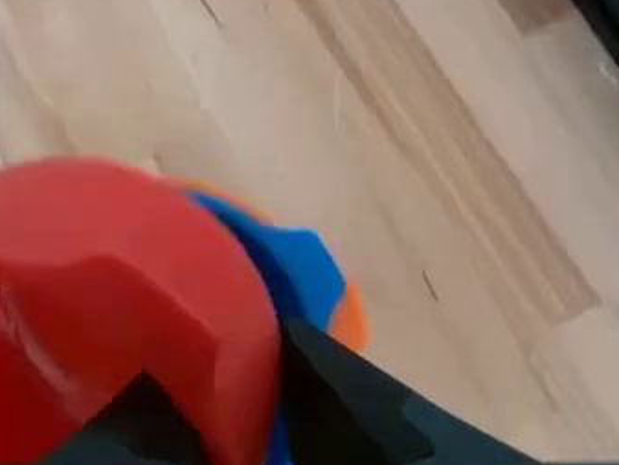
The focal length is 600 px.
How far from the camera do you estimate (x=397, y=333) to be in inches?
7.25

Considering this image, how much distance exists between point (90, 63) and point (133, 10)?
23 mm

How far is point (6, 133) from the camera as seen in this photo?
19.3cm

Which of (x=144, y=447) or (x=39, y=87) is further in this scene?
(x=39, y=87)

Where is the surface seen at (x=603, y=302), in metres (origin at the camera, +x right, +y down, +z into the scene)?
(0.081, 0.020, 0.184)

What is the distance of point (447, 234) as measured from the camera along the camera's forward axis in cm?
18.7

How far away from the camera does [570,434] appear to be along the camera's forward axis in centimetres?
18.1

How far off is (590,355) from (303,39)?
0.411ft

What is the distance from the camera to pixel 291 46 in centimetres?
19.4

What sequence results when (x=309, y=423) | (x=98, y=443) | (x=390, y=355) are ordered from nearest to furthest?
(x=98, y=443) < (x=309, y=423) < (x=390, y=355)

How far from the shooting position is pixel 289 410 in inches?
3.75

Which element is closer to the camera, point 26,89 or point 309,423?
point 309,423

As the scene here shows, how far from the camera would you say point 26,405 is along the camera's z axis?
0.348ft

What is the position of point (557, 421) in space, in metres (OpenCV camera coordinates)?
(0.068, 0.053, 0.181)

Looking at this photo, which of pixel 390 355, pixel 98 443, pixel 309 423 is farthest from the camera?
pixel 390 355

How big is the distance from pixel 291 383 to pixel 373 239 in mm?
98

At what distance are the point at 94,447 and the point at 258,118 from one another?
147 millimetres

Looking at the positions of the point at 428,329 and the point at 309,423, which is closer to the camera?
the point at 309,423

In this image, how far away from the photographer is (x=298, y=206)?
0.619ft

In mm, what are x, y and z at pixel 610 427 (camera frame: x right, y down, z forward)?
(81, 54, 181)

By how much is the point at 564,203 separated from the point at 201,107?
112 millimetres

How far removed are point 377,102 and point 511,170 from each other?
4.4 cm

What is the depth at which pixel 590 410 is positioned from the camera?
7.15 inches
